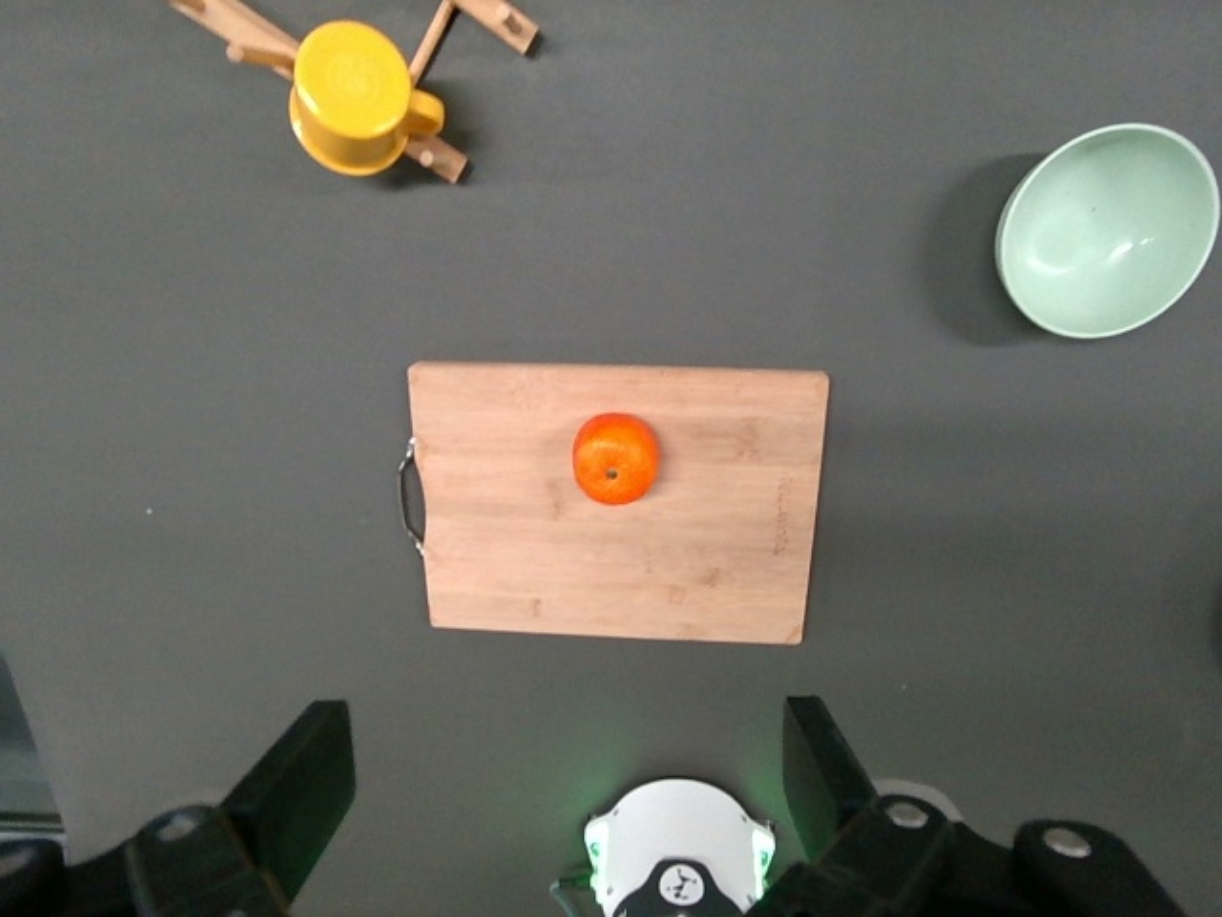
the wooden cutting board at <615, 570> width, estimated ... 323 mm
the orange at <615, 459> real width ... 65 mm
